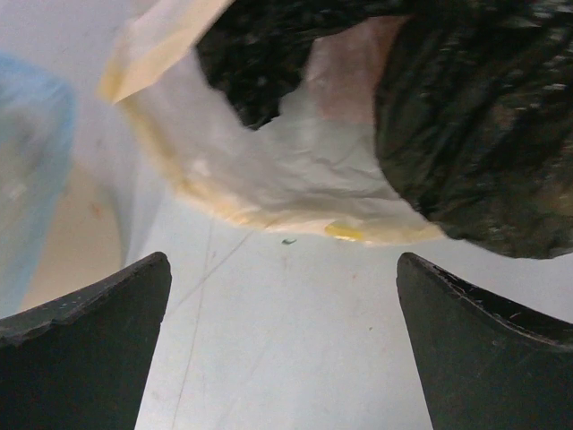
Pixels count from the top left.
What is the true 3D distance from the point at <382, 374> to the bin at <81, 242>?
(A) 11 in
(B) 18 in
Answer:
(A)
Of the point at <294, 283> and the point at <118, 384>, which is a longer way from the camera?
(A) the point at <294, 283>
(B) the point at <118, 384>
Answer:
(A)
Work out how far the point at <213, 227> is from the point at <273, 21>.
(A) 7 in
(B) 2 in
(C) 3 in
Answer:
(A)
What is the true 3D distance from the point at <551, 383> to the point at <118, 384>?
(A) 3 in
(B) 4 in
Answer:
(B)
